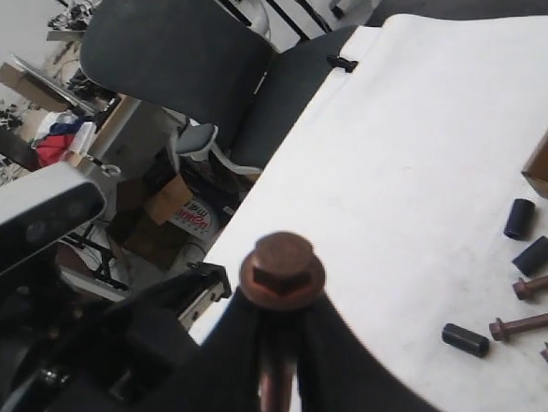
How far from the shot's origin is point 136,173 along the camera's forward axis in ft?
7.24

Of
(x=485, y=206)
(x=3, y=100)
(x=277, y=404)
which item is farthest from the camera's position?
(x=3, y=100)

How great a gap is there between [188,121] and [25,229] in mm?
1748

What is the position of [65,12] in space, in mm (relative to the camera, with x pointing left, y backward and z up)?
(1416, -3121, 1316)

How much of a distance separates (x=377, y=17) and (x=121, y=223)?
1.74 m

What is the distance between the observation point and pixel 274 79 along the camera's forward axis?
1.59m

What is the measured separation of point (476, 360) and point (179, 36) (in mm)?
1354

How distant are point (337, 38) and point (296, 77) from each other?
173mm

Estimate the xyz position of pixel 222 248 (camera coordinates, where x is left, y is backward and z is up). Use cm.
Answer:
(8.1, -72.7, -6.6)

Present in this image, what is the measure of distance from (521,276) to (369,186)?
8.52 inches

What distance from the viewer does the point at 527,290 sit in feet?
1.20

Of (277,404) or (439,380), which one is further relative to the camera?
(439,380)

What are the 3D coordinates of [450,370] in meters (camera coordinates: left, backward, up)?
(-0.149, -0.391, -0.139)

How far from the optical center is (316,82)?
1.35m

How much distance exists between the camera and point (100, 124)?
1.62 metres

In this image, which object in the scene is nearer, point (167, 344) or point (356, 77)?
point (167, 344)

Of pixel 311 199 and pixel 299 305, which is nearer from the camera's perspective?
pixel 299 305

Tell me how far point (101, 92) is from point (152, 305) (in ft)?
5.84

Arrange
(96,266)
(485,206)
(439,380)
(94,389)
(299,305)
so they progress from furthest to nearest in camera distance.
1. (96,266)
2. (485,206)
3. (439,380)
4. (94,389)
5. (299,305)

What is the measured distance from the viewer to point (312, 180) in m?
0.65

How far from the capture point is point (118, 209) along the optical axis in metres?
2.06

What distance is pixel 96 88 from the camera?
187.9 centimetres

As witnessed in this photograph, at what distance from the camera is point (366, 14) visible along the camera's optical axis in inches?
87.27
